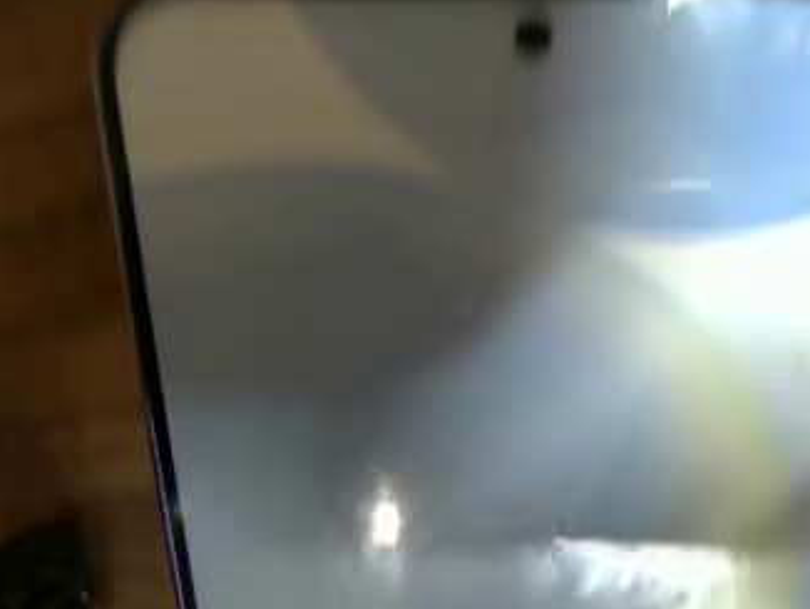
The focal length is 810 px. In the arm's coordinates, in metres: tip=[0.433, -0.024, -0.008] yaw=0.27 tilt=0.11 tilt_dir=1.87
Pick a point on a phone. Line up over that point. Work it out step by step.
Phone: pixel (530, 210)
Where the gripper would land: (466, 570)
Gap right in the image ≈ 0.005 m
Gap up in the image ≈ 0.045 m
Image right, in the arm's axes = (cos(yaw), sin(yaw)) = (cos(0.27), sin(0.27)) = (0.964, 0.267)
Image up, in the arm's axes = (-sin(yaw), cos(yaw)) = (-0.267, 0.964)
Move = gap right × image right + gap up × image up = 0.005 × (0.964, 0.267) + 0.045 × (-0.267, 0.964) = (-0.007, 0.045) m
Goal = tip + move = (0.433, -0.024) + (-0.007, 0.045) = (0.426, 0.021) m
Distance to move = √((-0.007)² + 0.045²) = 0.046 m
Lined up already (within 0.02 m)? 0.046 ≥ 0.02, so no
